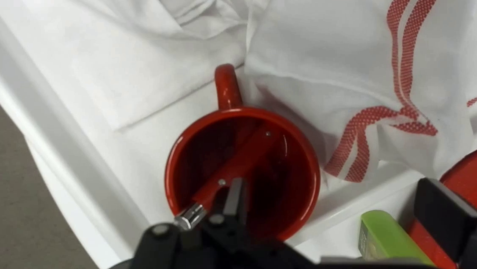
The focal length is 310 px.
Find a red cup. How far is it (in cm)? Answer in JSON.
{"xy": [284, 182], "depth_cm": 24.1}
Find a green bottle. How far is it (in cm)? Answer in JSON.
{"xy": [393, 237], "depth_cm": 23.7}
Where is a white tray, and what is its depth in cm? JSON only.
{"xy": [55, 106], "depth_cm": 24.4}
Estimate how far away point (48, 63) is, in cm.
23.5
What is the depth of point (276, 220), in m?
0.206
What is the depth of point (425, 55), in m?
0.187
